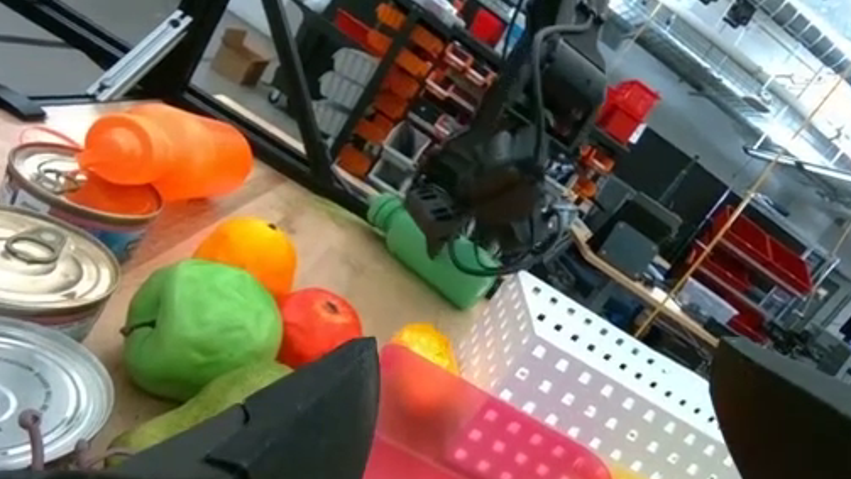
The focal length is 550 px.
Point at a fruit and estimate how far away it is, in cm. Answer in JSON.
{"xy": [244, 244], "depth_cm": 37.1}
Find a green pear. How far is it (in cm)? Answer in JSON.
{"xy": [237, 385], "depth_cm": 26.0}
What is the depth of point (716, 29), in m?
4.358
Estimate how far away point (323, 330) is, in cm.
34.3
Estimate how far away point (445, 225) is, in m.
0.537
